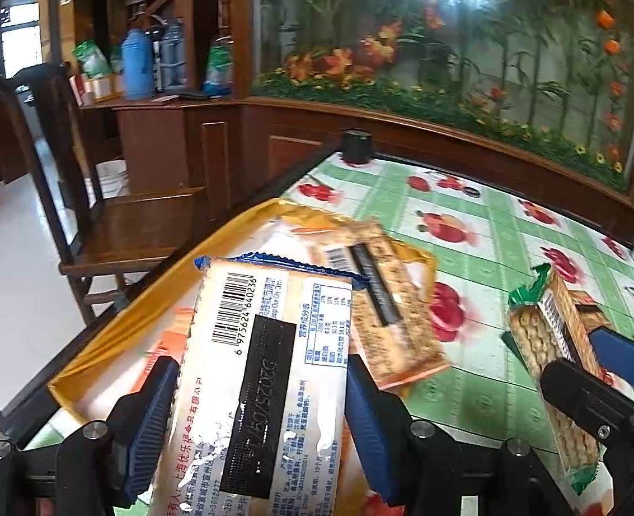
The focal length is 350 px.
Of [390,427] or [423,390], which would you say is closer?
[390,427]

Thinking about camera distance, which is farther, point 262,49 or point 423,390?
point 262,49

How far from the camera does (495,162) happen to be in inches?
46.46

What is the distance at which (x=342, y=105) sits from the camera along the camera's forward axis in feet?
4.190

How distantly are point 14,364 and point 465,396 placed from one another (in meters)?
1.463

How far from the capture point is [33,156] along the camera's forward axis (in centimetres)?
55.0

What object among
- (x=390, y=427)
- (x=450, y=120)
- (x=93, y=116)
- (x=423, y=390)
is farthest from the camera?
(x=93, y=116)

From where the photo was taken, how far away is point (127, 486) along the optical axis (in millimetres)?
56

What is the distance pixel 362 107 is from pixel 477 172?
0.513m

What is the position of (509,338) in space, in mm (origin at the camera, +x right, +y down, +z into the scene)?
(193, 75, 295)

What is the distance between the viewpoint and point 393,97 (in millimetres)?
1246

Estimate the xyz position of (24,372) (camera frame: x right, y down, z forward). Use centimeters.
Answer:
(-107.0, 42.6, 88.6)

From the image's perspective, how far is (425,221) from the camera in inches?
18.73

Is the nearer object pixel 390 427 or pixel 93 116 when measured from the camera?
pixel 390 427

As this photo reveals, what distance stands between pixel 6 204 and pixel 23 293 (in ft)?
4.857

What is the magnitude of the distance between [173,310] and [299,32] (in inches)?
53.33

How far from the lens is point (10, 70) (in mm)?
2069

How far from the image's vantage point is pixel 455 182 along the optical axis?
0.626 m

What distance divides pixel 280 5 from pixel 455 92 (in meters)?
0.785

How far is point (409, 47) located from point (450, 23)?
20.6cm

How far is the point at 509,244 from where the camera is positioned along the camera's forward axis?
45.4 centimetres

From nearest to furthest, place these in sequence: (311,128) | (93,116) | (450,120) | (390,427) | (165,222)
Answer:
1. (390,427)
2. (165,222)
3. (450,120)
4. (311,128)
5. (93,116)

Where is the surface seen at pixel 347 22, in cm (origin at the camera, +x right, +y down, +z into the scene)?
(16.0, -91.3, 111.8)
